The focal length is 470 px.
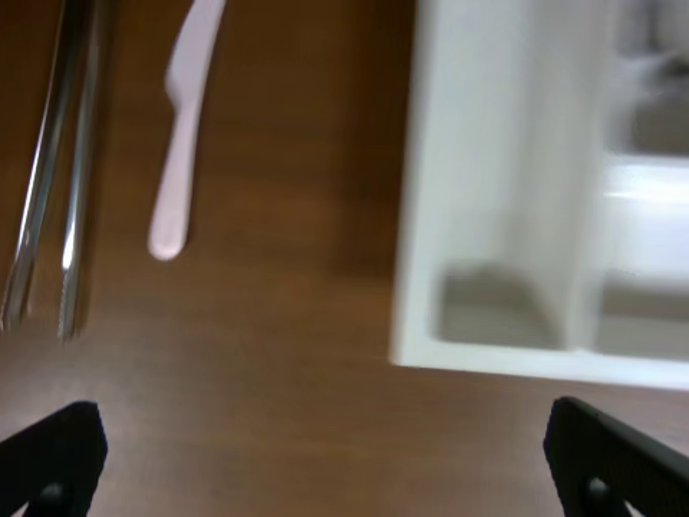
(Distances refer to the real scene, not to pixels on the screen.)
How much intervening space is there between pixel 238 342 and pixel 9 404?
0.17m

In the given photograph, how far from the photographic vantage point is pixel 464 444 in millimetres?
307

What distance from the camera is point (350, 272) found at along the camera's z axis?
0.29 m

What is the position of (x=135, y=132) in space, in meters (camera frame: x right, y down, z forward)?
(-0.132, -0.079, 0.289)

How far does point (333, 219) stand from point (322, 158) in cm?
3.8

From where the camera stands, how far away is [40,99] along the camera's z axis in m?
0.29

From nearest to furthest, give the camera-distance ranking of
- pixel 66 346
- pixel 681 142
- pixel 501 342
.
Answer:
pixel 501 342, pixel 681 142, pixel 66 346

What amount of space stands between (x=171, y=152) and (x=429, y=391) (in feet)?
0.73

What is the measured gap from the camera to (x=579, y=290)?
0.25 meters

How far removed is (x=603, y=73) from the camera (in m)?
0.23

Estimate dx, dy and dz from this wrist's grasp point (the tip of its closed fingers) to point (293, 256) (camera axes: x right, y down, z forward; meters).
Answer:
(-0.028, -0.035, 0.200)

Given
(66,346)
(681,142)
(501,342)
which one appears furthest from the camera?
(66,346)

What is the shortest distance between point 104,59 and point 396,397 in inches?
11.16

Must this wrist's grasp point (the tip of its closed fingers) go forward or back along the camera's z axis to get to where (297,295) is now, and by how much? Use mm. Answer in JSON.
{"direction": "forward", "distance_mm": 203}

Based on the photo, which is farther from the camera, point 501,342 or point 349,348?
point 349,348

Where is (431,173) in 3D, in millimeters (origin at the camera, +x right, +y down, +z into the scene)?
(43, -43, 237)

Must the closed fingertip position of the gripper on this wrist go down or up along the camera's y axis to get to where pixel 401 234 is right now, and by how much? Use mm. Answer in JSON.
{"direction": "up", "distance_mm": 49}

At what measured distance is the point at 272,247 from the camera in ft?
0.97

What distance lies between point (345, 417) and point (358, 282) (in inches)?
3.58

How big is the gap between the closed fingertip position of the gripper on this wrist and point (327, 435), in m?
0.23

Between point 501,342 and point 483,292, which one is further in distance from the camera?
point 483,292

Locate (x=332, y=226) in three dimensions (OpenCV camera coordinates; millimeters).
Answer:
(-8, -20, 292)

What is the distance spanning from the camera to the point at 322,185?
11.38 inches

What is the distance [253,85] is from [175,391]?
206mm

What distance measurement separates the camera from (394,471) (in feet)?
1.02

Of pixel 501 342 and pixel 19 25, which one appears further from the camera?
pixel 19 25

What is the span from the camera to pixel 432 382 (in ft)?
0.99
